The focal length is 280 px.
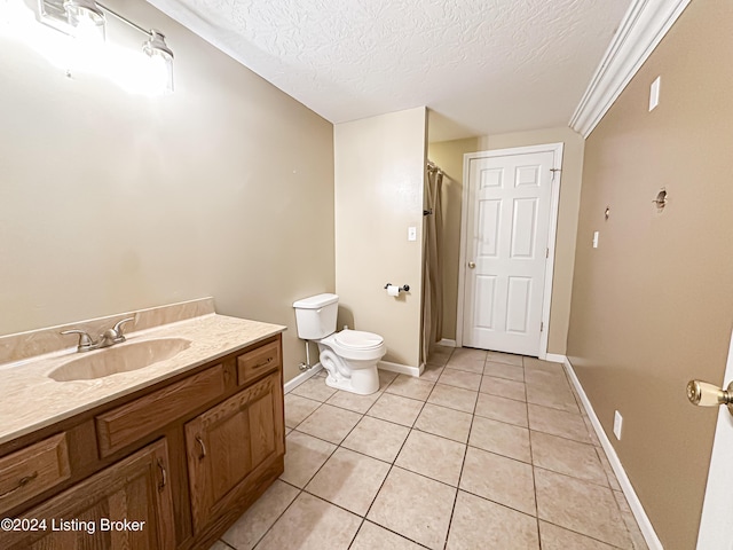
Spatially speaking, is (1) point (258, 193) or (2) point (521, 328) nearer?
(1) point (258, 193)

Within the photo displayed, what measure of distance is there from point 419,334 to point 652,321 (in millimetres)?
1504

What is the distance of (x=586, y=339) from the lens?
6.93ft

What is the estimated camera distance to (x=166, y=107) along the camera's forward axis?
1.39 metres

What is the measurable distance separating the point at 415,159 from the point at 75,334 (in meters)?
2.27

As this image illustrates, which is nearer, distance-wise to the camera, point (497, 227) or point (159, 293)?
point (159, 293)

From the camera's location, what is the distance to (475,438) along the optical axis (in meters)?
1.75

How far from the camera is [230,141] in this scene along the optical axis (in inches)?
67.4

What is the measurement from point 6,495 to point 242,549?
84cm

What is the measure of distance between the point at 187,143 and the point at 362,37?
3.51 ft

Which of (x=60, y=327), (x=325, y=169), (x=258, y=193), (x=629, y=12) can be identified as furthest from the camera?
(x=325, y=169)

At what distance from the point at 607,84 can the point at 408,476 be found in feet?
8.43

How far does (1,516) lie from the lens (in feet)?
1.98

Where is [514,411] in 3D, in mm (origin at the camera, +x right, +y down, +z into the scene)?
(1054, 973, 2021)

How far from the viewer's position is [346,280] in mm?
2732

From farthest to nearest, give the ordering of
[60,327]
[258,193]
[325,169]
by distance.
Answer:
1. [325,169]
2. [258,193]
3. [60,327]

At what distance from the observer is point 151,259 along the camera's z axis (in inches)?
53.2

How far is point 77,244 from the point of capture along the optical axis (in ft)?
3.67

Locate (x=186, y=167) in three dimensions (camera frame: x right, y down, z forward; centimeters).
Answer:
(-94, -56, 148)

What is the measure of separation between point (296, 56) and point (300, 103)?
1.85 feet

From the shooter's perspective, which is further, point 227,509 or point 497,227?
point 497,227

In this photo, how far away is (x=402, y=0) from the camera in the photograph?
125cm

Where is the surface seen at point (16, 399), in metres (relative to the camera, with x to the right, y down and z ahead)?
(-0.93, 0.33, 0.76)
